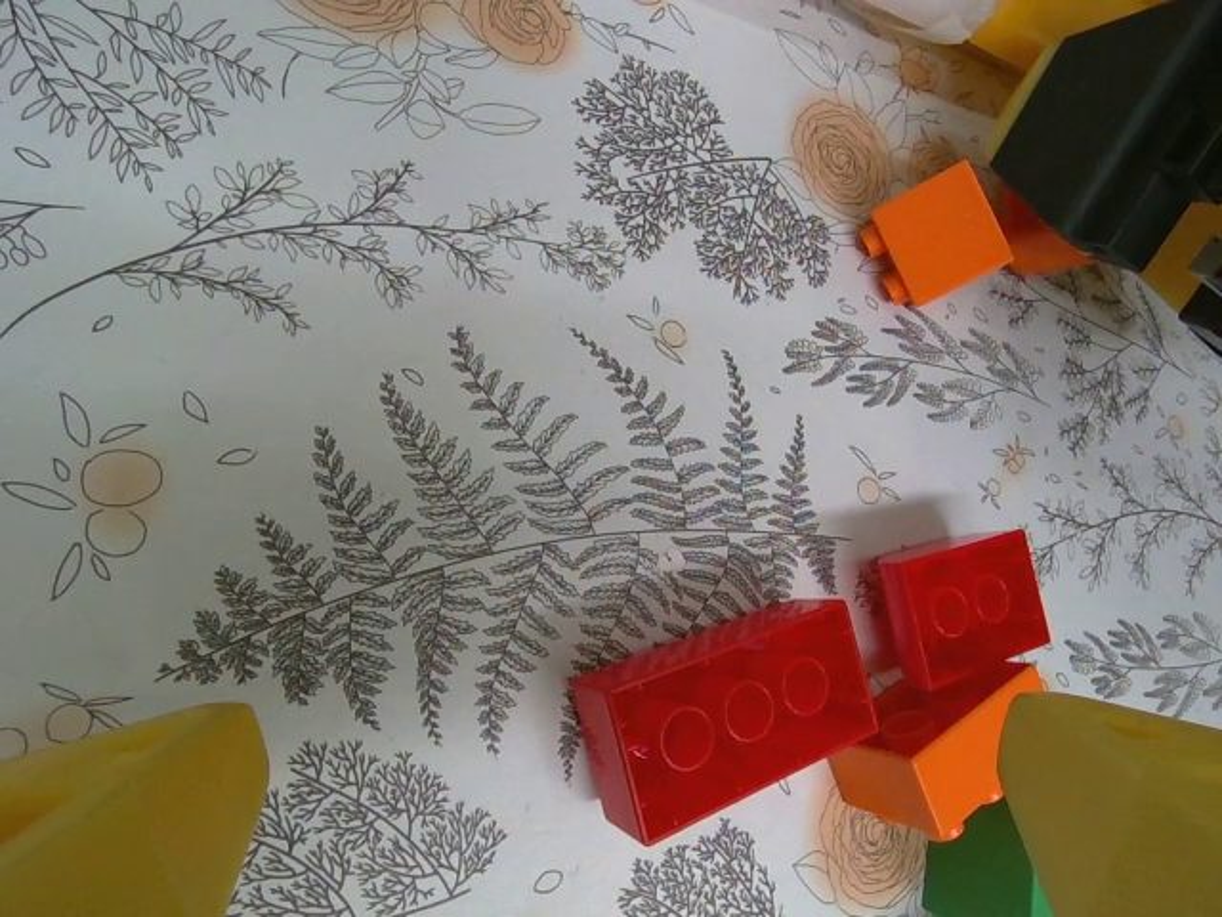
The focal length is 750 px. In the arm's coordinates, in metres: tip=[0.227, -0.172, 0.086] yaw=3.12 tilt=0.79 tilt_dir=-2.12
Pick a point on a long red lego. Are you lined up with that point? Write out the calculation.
Long red lego: pixel (715, 715)
Going straight down, the gripper lands at: (477, 688)
Gap right in the image ≈ 0.044 m
Gap up in the image ≈ -0.006 m
Image right, in the arm's axes = (cos(yaw), sin(yaw)) = (cos(3.12), sin(3.12)) = (-1.000, 0.022)
Image up, in the arm's axes = (-sin(yaw), cos(yaw)) = (-0.022, -1.000)
Move = gap right · image right + gap up · image up = 0.044 · (-1.000, 0.022) + (-0.006) · (-0.022, -1.000) = (-0.044, 0.007) m
New position = tip + move = (0.227, -0.172) + (-0.044, 0.007) = (0.183, -0.165) m
Length of the move = √((-0.044)² + 0.007²) = 0.045 m
Lined up (within 0.02 m)? 0.045 ≥ 0.02, so no
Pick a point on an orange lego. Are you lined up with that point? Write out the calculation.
Orange lego: pixel (940, 237)
Going straight down, the gripper lands at: (477, 688)
Gap right in the image ≈ 0.124 m
Gap up in the image ≈ 0.119 m
Image right, in the arm's axes = (cos(yaw), sin(yaw)) = (cos(3.12), sin(3.12)) = (-1.000, 0.022)
Image up, in the arm's axes = (-sin(yaw), cos(yaw)) = (-0.022, -1.000)
Move = gap right · image right + gap up · image up = 0.124 · (-1.000, 0.022) + 0.119 · (-0.022, -1.000) = (-0.127, -0.116) m
New position = tip + move = (0.227, -0.172) + (-0.127, -0.116) = (0.100, -0.288) m
Length of the move = √((-0.127)² + (-0.116)²) = 0.172 m
Lined up (within 0.02 m)? 0.172 ≥ 0.02, so no
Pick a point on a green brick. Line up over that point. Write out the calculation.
Green brick: pixel (978, 874)
Going straight down, the gripper lands at: (477, 688)
Gap right in the image ≈ 0.124 m
Gap up in the image ≈ -0.050 m
Image right, in the arm's axes = (cos(yaw), sin(yaw)) = (cos(3.12), sin(3.12)) = (-1.000, 0.022)
Image up, in the arm's axes = (-sin(yaw), cos(yaw)) = (-0.022, -1.000)
Move = gap right · image right + gap up · image up = 0.124 · (-1.000, 0.022) + (-0.050) · (-0.022, -1.000) = (-0.123, 0.053) m
New position = tip + move = (0.227, -0.172) + (-0.123, 0.053) = (0.104, -0.119) m
Length of the move = √((-0.123)² + 0.053²) = 0.134 m
Lined up before moving (within 0.02 m)? 0.134 ≥ 0.02, so no
